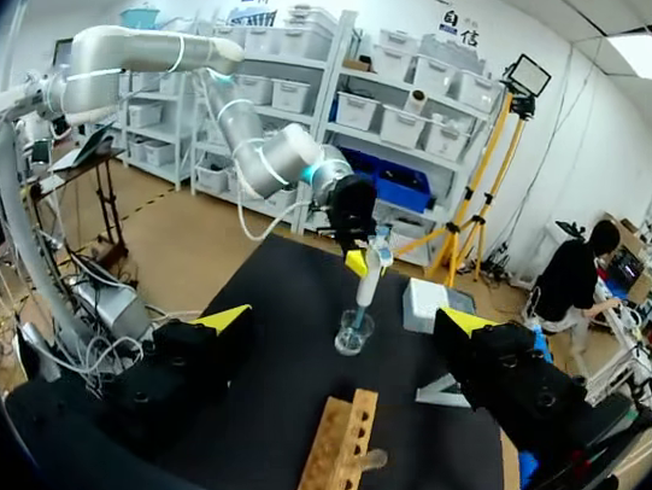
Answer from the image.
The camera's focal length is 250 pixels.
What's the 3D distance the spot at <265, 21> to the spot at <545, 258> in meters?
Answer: 3.86 metres
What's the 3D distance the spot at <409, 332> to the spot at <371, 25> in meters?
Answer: 2.28 metres
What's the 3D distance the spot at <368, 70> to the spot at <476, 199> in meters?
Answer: 1.52 metres
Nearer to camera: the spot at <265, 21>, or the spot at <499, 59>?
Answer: the spot at <499, 59>
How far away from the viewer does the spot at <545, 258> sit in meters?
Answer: 2.04 metres
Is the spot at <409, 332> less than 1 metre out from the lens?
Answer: yes
